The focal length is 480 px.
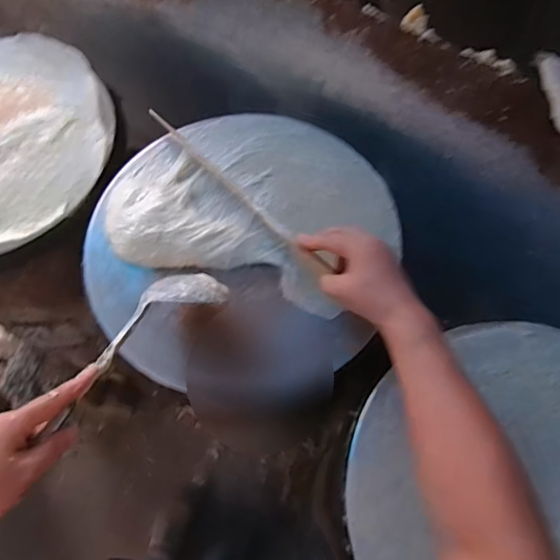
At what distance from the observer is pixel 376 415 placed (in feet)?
1.687

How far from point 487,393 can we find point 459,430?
18.6 centimetres

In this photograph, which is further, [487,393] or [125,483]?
[125,483]

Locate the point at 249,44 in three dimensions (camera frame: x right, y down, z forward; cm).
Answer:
(-4.9, -37.3, 73.9)

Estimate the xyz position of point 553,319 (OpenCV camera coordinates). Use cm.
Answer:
(37.7, 5.1, 70.9)

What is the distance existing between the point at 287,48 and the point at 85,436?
1.159m

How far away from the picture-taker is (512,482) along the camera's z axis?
34.2 cm

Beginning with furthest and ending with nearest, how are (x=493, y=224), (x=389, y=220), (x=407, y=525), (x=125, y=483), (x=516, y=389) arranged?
(x=125, y=483), (x=493, y=224), (x=389, y=220), (x=516, y=389), (x=407, y=525)

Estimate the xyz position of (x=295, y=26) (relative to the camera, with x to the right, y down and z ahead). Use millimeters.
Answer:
(21, -351, 648)

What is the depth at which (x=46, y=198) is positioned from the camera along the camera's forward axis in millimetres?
603

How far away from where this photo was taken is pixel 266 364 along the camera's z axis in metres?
0.529

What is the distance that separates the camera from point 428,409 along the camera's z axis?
389 mm

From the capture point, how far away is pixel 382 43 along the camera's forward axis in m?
0.587

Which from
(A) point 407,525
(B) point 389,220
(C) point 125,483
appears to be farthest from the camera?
(C) point 125,483

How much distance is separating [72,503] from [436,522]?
1.233 meters

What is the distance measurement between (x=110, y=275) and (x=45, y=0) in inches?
23.76

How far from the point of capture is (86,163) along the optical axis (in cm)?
62.4

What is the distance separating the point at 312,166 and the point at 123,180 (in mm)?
247

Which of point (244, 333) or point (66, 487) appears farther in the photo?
point (66, 487)

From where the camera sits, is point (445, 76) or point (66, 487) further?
point (66, 487)

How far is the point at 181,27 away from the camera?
2.515 ft

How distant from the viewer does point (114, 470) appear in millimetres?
1323

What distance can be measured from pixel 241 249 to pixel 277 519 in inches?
36.93
